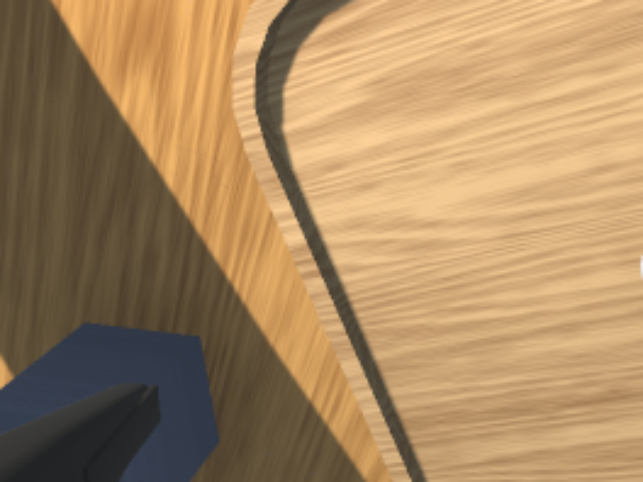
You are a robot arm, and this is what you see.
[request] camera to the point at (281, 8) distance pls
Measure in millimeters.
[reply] 192 millimeters.
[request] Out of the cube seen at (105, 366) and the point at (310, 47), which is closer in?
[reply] The point at (310, 47).
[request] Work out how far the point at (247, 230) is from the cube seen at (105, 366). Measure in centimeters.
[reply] 6.7 centimeters.
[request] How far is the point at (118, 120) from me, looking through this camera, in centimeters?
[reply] 24.4 centimeters.
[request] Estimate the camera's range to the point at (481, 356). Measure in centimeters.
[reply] 22.6 centimeters.
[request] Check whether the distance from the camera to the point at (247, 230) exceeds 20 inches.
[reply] No.
